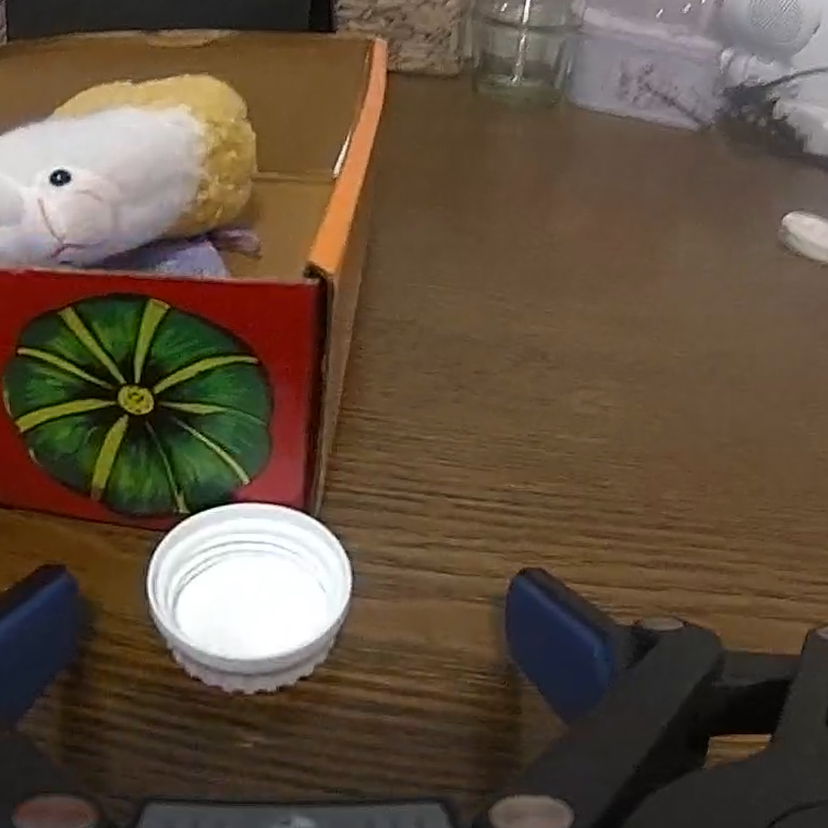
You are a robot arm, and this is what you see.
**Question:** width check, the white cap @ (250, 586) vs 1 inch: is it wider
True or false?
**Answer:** true

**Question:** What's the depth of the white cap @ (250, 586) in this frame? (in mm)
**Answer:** 162 millimetres

